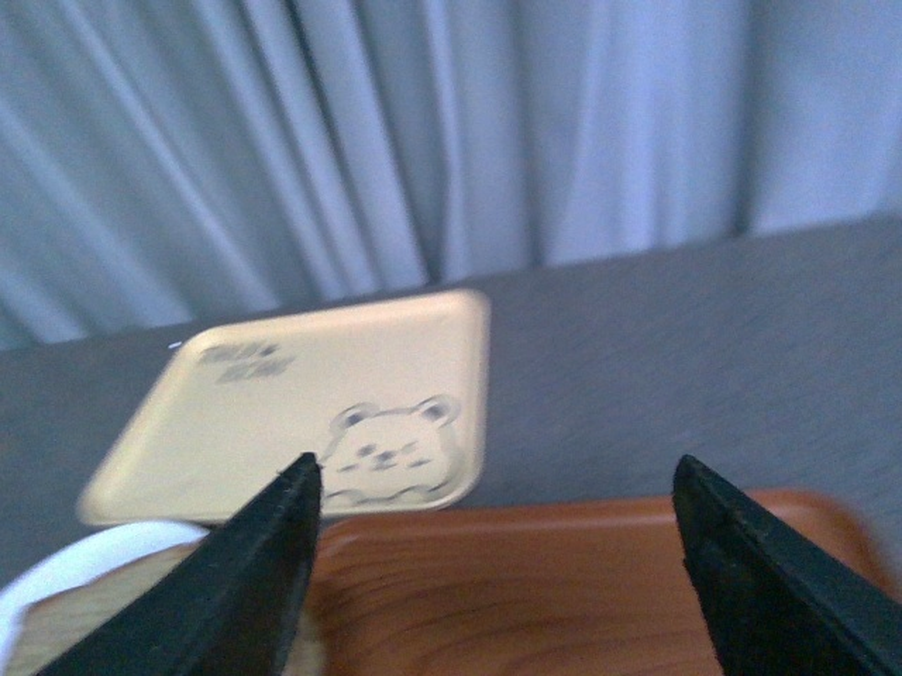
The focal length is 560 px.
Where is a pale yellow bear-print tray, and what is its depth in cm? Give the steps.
Pixel: (374, 386)
Edge pixels: (131, 421), (484, 397)
Size in the image = √((484 - 131)² + (421 - 397)²) = 354 px
Actual size ≈ 33.0 cm
Depth = focal length · actual size / size in the image = 560 · 33.0 / 354 = 52.2 cm
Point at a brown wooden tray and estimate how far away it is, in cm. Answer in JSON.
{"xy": [553, 590], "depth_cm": 32.4}
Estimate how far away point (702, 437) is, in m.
0.40
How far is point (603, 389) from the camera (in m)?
0.46
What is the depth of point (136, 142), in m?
0.51
